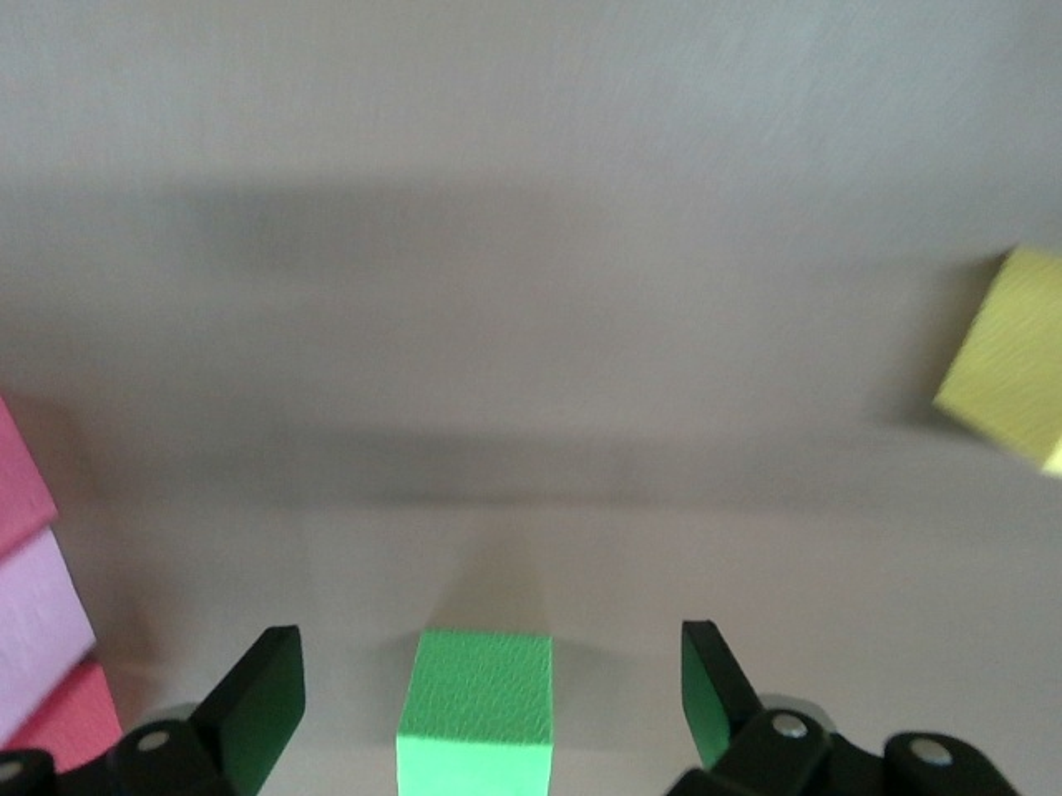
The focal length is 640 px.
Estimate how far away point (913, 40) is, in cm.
20.6
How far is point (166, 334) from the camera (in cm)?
24.6
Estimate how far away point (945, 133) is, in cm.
21.5
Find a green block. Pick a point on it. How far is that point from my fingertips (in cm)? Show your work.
Where the fingertips would meet: at (492, 634), depth ≈ 16.4 cm
Green block: at (477, 705), depth ≈ 25.7 cm
Forward = object depth − fingertip depth = 25.7 − 16.4 = 9.3 cm
Right of the fingertips ≈ -1.3 cm
Down from the fingertips ≈ 6.3 cm
Total distance = √(forward² + right² + down²) = √(9.3² + (-1.3)² + 6.3²) = 11.3 cm
